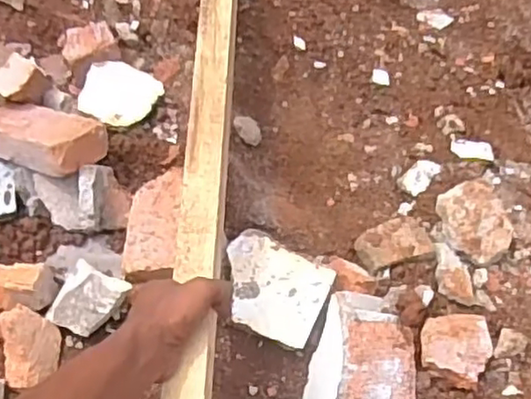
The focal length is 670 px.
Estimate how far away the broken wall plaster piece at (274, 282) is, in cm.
78.2
